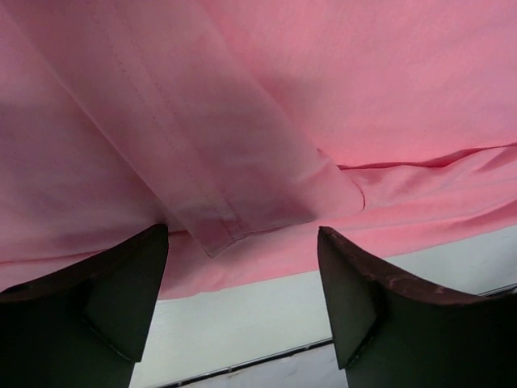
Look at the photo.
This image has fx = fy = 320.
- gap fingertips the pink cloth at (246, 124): 52 mm
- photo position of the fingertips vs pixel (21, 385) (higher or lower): higher
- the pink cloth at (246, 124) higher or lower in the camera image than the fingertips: higher
